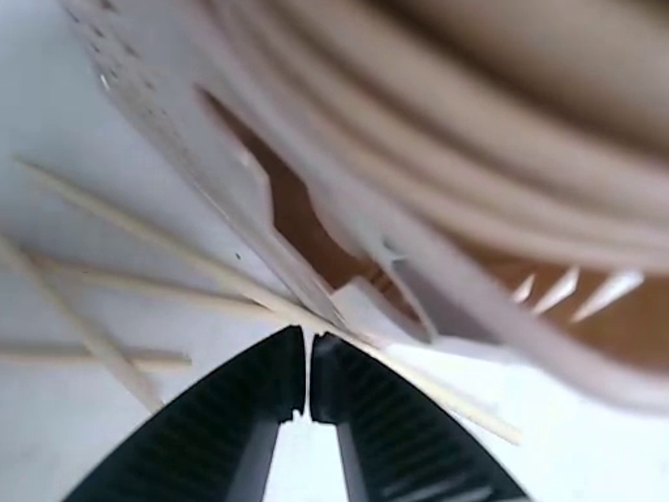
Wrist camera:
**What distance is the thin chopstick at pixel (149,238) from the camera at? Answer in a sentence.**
It's 20.0 centimeters away.

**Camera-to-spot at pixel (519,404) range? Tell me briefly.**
Close to 20.1 centimeters.

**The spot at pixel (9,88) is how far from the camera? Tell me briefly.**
20.5 centimeters.

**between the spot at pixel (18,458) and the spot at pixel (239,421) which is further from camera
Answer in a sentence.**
The spot at pixel (18,458) is farther.

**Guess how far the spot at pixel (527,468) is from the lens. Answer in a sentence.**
It's 19.8 centimeters away.

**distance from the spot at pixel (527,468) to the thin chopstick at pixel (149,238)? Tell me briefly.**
Roughly 15.0 centimeters.

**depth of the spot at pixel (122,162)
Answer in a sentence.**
That's 20.4 centimeters.

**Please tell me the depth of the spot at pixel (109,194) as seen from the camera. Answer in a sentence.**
It's 20.1 centimeters away.

